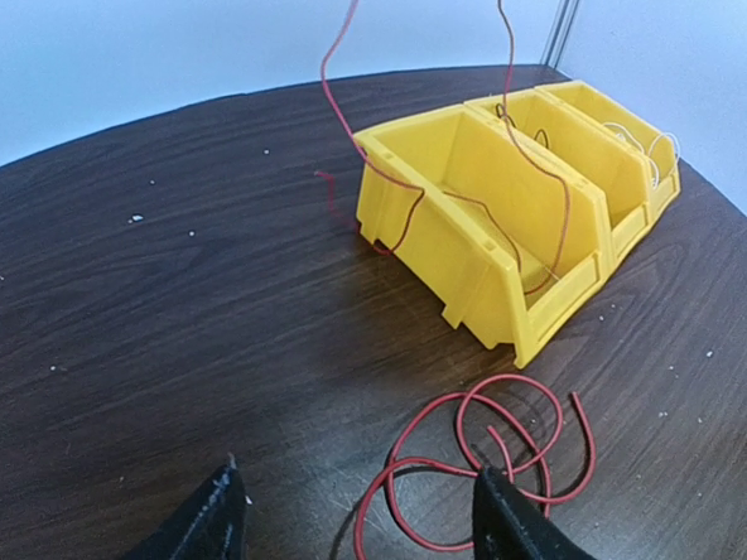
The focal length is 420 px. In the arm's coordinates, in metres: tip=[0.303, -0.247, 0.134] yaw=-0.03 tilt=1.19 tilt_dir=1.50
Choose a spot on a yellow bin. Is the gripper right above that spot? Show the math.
Yellow bin: pixel (451, 150)
Spot straight below the gripper: (333, 545)
Error right in the picture ≈ 0.088 m
Error up in the picture ≈ 0.293 m
Picture right, in the arm's axes = (cos(yaw), sin(yaw)) = (cos(-0.03), sin(-0.03)) = (1.000, -0.030)
Picture up, in the arm's axes = (-sin(yaw), cos(yaw)) = (0.030, 1.000)
Move = error right × picture right + error up × picture up = 0.088 × (1.000, -0.030) + 0.293 × (0.030, 1.000) = (0.097, 0.290) m
Goal = tip + move = (0.303, -0.247) + (0.097, 0.290) = (0.400, 0.043) m
Distance to move = √(0.097² + 0.290²) = 0.306 m
Lined up (within 0.02 m)? 0.306 ≥ 0.02, so no
